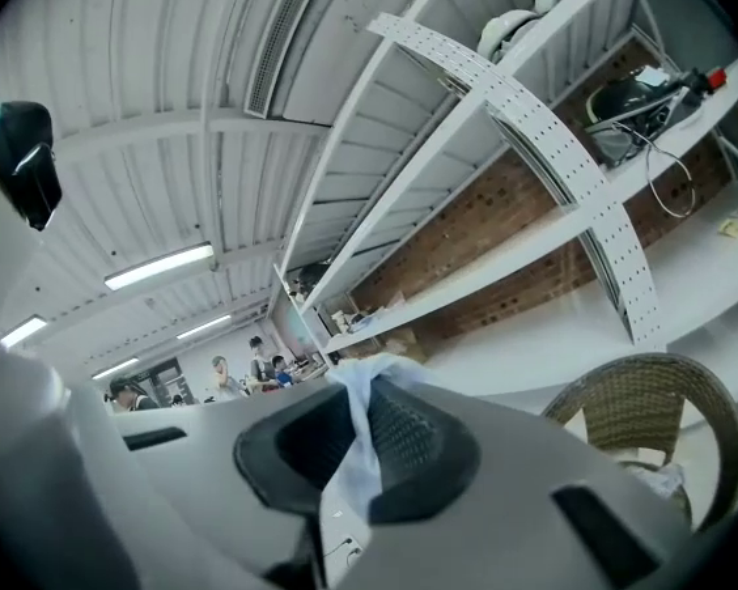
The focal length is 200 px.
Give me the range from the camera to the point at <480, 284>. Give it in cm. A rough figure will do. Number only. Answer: 58
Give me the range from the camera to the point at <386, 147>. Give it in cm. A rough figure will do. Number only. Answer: 101
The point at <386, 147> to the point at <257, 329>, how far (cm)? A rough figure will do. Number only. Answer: 589
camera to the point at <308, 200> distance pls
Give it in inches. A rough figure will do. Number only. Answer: 42
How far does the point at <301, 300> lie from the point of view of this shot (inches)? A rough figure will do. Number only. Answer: 65
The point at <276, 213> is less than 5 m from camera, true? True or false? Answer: True.
